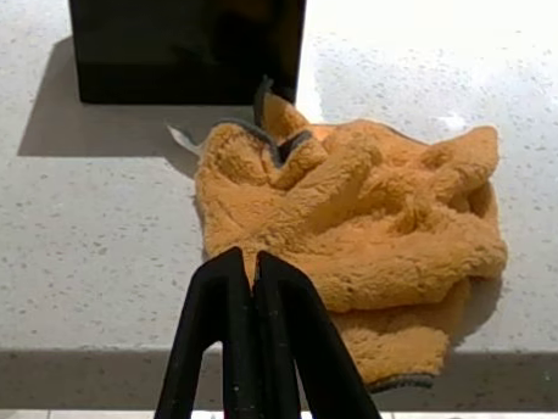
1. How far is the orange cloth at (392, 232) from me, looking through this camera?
The orange cloth at (392, 232) is at a depth of 36.3 centimetres.
